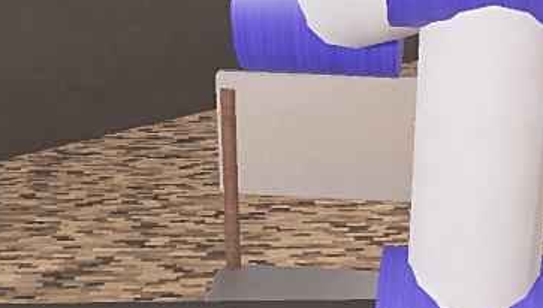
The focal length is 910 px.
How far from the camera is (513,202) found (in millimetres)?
441

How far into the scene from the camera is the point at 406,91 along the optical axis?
1565mm

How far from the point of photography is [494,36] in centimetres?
41.0

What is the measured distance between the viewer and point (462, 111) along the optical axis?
42.9cm
